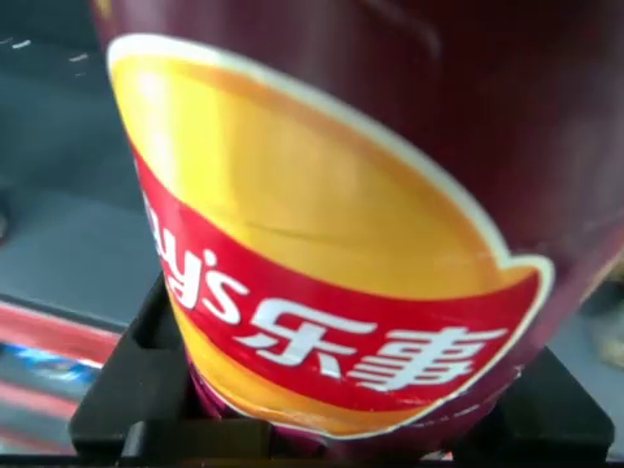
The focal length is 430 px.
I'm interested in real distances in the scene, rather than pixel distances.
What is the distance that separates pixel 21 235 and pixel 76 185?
7.0cm

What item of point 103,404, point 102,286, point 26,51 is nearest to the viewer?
point 103,404

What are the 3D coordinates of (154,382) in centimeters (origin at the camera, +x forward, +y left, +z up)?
(7.6, 2.9, -2.7)

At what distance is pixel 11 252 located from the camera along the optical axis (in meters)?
0.364

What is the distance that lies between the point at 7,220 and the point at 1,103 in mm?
172

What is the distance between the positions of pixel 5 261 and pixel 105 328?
4.51 inches

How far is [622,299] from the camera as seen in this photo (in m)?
0.418

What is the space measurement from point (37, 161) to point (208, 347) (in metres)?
0.456

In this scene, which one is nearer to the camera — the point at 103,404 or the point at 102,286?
the point at 103,404

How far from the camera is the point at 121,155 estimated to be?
1.439 ft

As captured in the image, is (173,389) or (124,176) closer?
(173,389)

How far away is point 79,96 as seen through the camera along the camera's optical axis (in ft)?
1.565

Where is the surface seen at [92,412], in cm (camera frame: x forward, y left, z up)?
(7.0, 3.7, -3.0)

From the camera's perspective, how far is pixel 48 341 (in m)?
0.347

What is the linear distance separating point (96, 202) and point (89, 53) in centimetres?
18.1

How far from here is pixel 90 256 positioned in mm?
372

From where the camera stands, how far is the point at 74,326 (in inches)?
13.33

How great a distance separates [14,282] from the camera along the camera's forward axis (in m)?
0.349

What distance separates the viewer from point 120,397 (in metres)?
0.073

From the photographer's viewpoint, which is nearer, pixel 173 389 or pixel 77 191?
pixel 173 389

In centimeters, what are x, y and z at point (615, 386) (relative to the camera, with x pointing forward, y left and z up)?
(37.2, -25.0, -12.7)

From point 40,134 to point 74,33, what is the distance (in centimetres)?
11.4

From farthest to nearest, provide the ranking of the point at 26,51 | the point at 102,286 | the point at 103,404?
the point at 26,51 > the point at 102,286 > the point at 103,404
